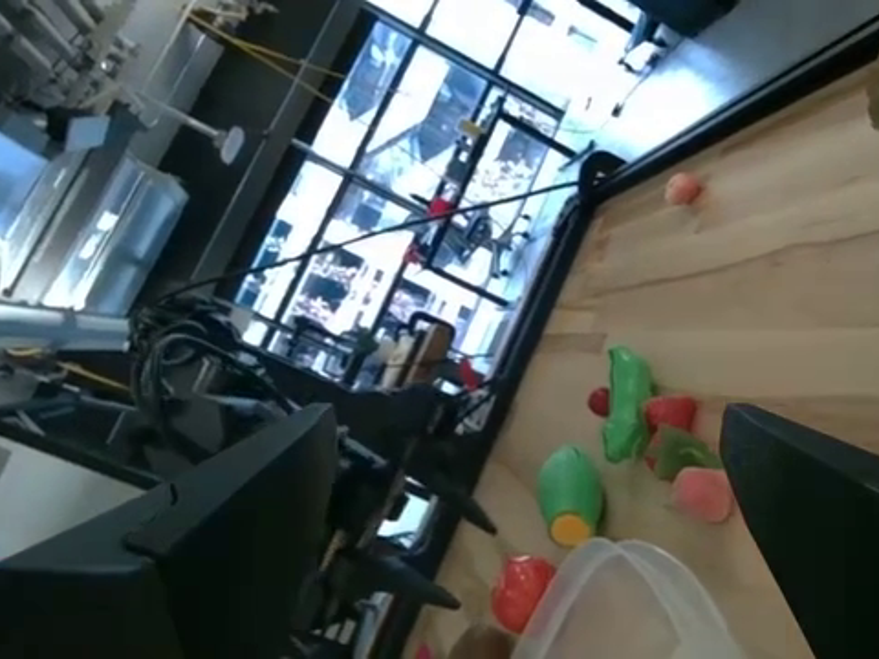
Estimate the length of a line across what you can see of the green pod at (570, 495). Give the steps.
True size: about 4.6 cm
Endpoints: (541, 506), (602, 485)
Size in the image = sqrt((602 - 541)^2 + (506 - 485)^2) = 65 px
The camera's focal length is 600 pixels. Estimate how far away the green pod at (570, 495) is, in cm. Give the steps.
Distance from the camera = focal length * true size / size in the image = 600 * 4.6 / 65 = 42.5 cm
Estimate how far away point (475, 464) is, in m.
0.75
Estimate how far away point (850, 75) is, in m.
0.39
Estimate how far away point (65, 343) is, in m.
3.35
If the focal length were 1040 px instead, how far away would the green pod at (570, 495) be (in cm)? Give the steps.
Distance from the camera = focal length * true size / size in the image = 1040 * 4.6 / 65 = 73.6 cm
